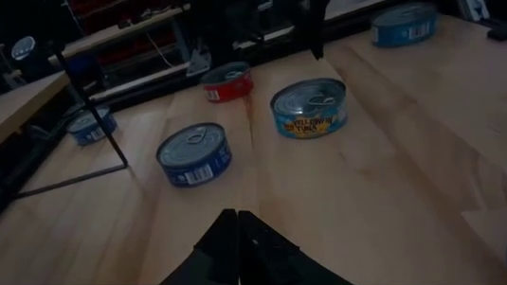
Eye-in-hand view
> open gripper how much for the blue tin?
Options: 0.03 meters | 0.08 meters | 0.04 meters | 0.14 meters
0.08 meters
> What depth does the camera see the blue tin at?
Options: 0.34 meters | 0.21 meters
0.34 meters
